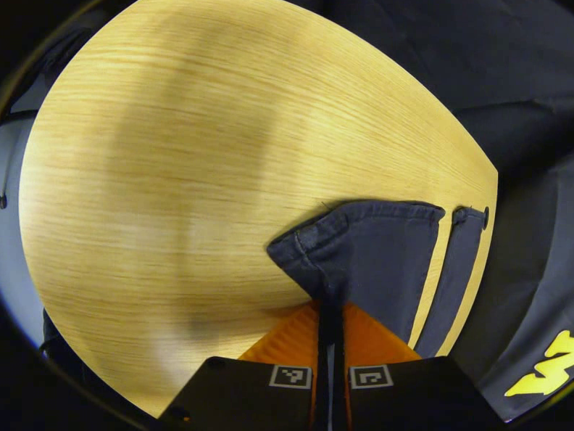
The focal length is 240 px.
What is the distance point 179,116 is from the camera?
0.299ft

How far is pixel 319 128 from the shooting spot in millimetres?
129

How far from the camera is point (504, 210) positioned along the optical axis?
0.406 m

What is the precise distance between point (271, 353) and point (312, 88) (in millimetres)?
162

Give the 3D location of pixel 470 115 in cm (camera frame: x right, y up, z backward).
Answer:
(52.2, 34.4, -46.0)

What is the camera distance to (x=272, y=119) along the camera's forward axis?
115 millimetres

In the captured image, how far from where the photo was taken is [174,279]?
10.1 cm

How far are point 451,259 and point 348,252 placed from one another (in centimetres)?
21.0

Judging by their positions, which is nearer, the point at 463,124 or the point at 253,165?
the point at 253,165

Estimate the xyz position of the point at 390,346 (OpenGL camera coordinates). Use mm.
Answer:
(43, -69, -82)

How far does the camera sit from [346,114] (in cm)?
13.8

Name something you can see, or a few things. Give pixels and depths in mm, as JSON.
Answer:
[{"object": "light wooden table", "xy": [198, 164], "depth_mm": 101}]

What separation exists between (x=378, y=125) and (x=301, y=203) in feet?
0.309

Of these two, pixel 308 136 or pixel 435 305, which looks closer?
pixel 308 136

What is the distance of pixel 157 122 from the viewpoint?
0.087 metres

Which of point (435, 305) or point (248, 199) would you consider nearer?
point (248, 199)

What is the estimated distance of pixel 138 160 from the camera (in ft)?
0.282

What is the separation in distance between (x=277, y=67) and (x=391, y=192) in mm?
135
